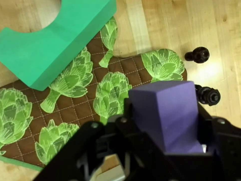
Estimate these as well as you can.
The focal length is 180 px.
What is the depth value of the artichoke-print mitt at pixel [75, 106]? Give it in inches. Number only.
10.8
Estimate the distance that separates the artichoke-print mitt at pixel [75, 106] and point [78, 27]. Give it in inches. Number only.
4.4
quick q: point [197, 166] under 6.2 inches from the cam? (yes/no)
Yes
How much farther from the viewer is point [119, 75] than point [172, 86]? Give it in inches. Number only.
6.0
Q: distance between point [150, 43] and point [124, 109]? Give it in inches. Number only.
7.5
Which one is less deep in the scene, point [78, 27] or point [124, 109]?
point [124, 109]
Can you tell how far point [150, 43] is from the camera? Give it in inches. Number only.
12.0
